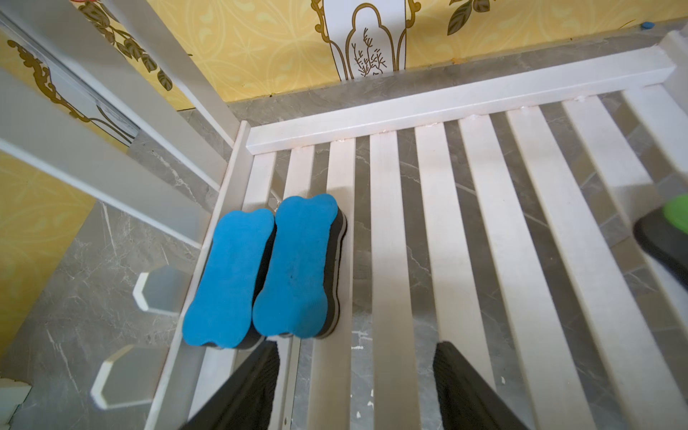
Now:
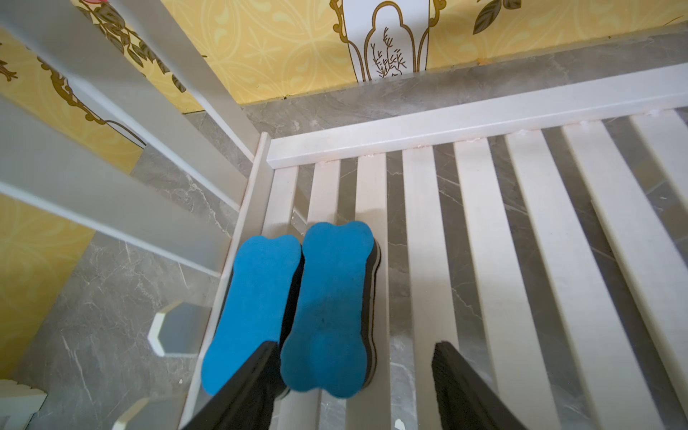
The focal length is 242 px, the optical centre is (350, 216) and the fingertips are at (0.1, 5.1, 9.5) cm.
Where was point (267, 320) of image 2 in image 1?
[242, 280]
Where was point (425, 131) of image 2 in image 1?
[390, 117]
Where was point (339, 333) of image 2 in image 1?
[305, 286]
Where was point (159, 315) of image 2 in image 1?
[143, 274]
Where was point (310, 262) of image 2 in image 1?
[282, 229]
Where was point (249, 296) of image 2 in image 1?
[226, 261]
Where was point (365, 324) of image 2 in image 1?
[329, 280]
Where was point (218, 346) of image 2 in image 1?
[198, 303]
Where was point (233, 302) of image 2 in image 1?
[212, 266]
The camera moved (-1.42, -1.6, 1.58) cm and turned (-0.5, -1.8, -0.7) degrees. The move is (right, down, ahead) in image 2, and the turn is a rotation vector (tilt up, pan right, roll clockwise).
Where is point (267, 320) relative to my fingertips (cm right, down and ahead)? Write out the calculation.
Same point in image 1: (242, 280)
Lens distortion: small
With the camera's turn undone = (242, 280) rotated by (0.5, 1.8, 0.7) degrees = (250, 276)
Parallax in y = 276 - 320 = -44 px
Pixels from centre = 276 - 216 = 60 px
Depth = (focal length × move down - pixels from centre × move ahead) / parallax = (242 × (-1.6) - 60 × 1.58) / (-44) = (-387.2 - 94.8) / (-44) = -482 / (-44) = 11.0 cm
Right of the camera ≈ -3.8 cm
Down from the camera ≈ 4.4 cm
Offset = (right, down, depth) - fingertips = (-3.8, 4.4, 11.0) - (0.1, 5.1, 9.5) = (-3.9, -0.7, 1.5) cm
If I closed now, would that point be between the fingertips? no
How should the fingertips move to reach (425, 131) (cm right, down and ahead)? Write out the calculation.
Same point in image 1: (390, 117)
Lens distortion: small
With the camera's turn undone = (390, 117) rotated by (0.5, 1.8, 0.7) degrees = (399, 114)
Parallax in x = 399 - 425 = -26 px
Pixels from centre = 399 - 350 = 49 px
Depth = (focal length × move right - pixels from centre × move ahead) / parallax = (242 × (-1.42) - 49 × 1.58) / (-26) = (-343.64 - 77.42) / (-26) = -421.06 / (-26) = 16.2 cm
Right of the camera ≈ 5.0 cm
Down from the camera ≈ -5.3 cm
Offset = (right, down, depth) - fingertips = (5.0, -5.3, 16.2) - (0.1, 5.1, 9.5) = (4.9, -10.4, 6.7) cm
If I closed now, would that point be between the fingertips? no
